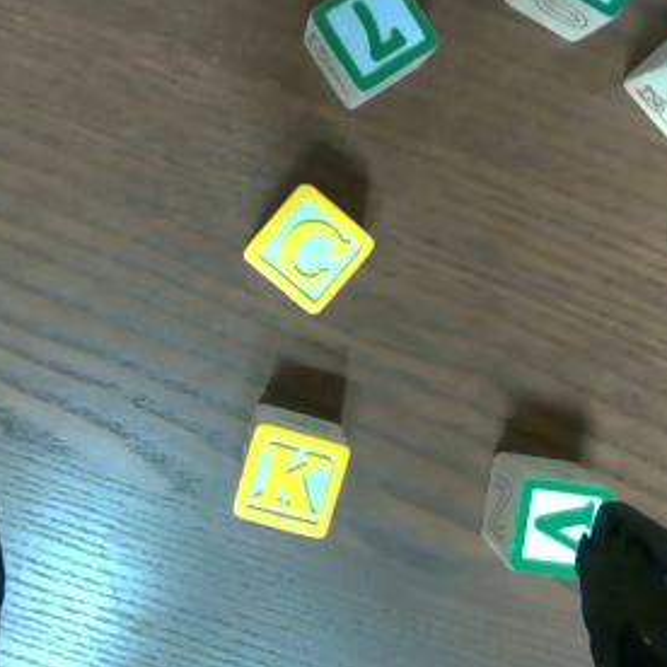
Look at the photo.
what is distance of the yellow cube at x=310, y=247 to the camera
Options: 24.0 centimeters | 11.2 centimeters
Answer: 24.0 centimeters
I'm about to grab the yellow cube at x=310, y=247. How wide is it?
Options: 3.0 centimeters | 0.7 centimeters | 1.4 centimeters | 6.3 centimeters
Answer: 3.0 centimeters
